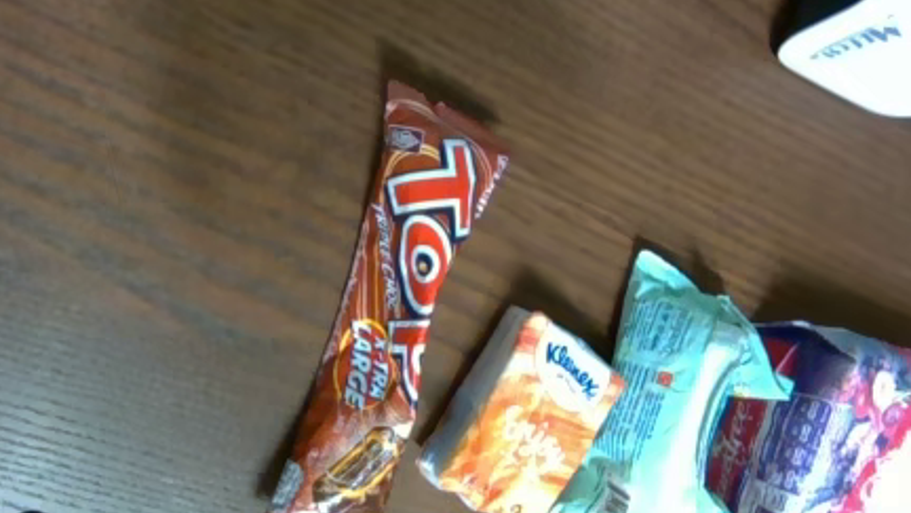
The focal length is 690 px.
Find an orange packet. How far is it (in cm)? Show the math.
Pixel: (536, 395)
Opposite edges: (471, 505), (574, 338)
Apparent size = sqrt((574 - 471)**2 + (505 - 338)**2) = 196 px
True size ~ 7.2 cm
Depth = focal length * true size / apparent size = 690 * 7.2 / 196 = 25.3 cm
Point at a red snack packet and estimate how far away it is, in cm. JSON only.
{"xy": [443, 161], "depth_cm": 22.9}
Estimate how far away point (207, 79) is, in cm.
23.2
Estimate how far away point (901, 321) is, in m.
0.341
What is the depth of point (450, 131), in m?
0.236
